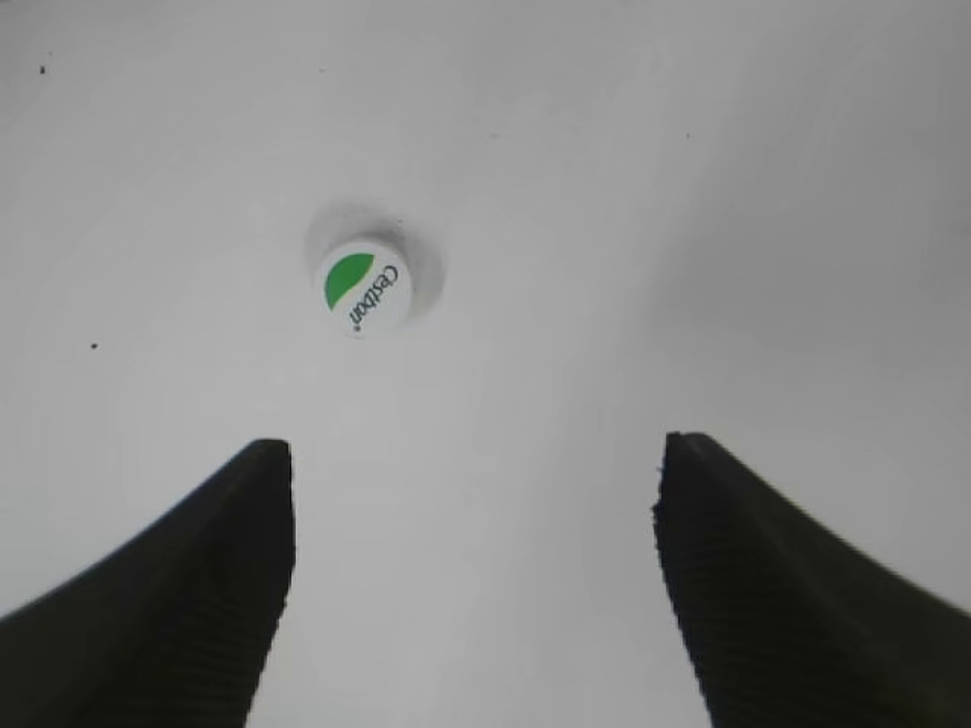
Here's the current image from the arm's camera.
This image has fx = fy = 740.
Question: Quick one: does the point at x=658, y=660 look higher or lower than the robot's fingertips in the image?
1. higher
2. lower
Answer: 2. lower

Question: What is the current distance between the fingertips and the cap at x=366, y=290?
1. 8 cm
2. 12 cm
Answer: 2. 12 cm

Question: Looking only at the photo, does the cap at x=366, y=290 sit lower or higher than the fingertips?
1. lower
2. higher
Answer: 2. higher

